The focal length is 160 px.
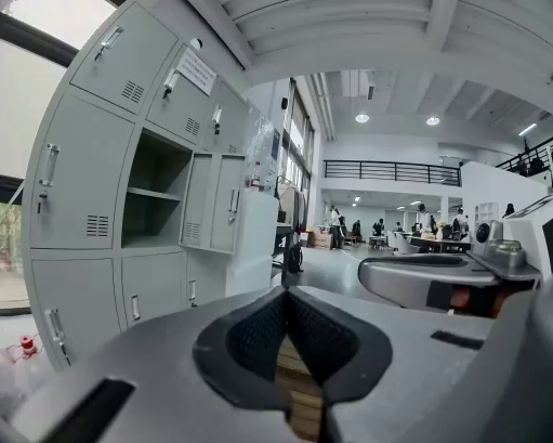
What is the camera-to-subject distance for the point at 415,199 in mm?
5395

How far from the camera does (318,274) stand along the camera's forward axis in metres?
2.564

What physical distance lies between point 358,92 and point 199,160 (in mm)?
5861

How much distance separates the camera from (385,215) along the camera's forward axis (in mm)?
5984

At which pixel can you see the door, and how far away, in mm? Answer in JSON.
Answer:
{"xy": [210, 217], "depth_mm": 648}

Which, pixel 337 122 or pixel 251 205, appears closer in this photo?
pixel 251 205

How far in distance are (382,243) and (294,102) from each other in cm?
572.4

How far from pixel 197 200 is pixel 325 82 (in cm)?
514.8

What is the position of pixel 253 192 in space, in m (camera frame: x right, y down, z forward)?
(-0.146, -0.186, 1.029)

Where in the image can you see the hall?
(338, 223)

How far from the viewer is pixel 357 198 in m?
6.316

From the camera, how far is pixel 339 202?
6599 mm

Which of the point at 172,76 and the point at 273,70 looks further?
the point at 273,70

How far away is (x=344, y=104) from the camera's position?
4723 mm

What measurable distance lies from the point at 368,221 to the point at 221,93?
22.588ft

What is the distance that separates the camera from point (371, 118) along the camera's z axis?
517.1cm

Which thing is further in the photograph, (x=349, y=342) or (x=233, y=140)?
(x=233, y=140)

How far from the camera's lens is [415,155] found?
515.3 cm

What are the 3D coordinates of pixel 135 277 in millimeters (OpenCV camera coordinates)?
(-505, 211, 479)
